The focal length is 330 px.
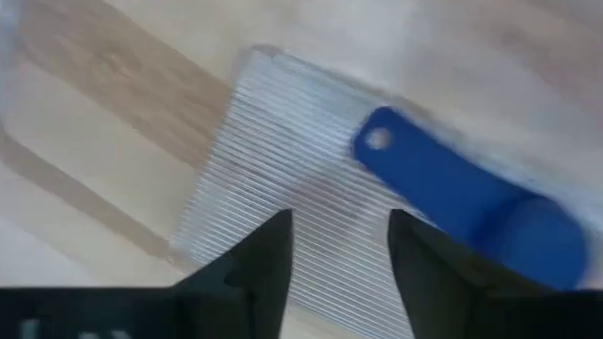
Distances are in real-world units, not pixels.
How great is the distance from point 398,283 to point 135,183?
14.8cm

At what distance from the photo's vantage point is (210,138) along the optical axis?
0.170 m

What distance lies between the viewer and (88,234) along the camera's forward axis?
0.188 m

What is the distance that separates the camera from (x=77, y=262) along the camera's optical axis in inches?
7.54

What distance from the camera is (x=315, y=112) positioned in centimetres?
16.2

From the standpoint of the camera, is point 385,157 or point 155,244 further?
point 155,244

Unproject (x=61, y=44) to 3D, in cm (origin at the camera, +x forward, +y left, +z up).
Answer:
(17.1, 12.4, 6.5)

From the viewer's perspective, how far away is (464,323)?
63 mm

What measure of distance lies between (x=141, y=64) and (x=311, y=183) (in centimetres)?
10.6

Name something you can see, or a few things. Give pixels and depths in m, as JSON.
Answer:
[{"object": "blue measuring cup", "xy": [468, 202], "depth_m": 0.155}, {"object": "finely ribbed floor", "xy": [278, 177], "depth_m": 0.169}]

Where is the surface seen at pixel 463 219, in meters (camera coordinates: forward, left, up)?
(0.157, -0.080, -0.025)

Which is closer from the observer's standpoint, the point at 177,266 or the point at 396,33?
the point at 396,33

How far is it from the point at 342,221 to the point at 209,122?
0.281 feet

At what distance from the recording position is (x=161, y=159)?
0.175 metres

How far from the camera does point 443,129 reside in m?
0.156

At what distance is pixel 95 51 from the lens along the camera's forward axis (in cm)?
16.9

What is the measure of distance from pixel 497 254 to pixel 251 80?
0.476 feet
